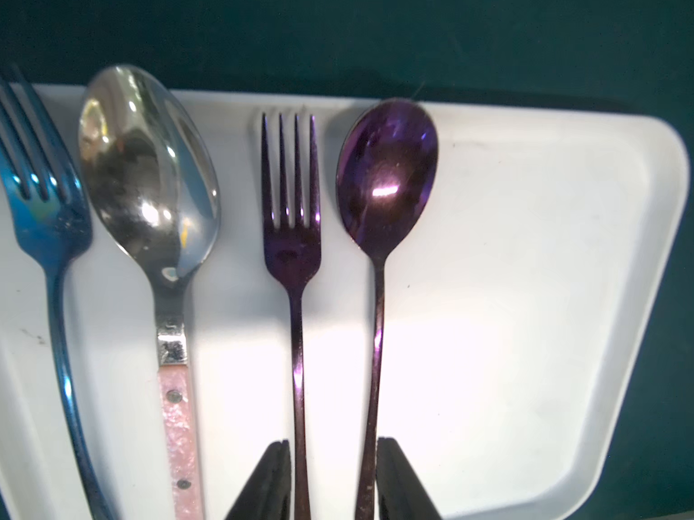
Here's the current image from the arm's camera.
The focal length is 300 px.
For alignment with the glossy purple spoon seen at (x=389, y=156), the direction of travel is right.
Lining my fingers up with the purple fork takes a sideways move of 18 mm to the left.
For a straight-on approach to the silver spoon seen at (x=148, y=173), shift the end effector 62 mm to the left and 66 mm up.
Judging by the wrist camera, the tool tip reaches alignment with the purple fork by moving up.
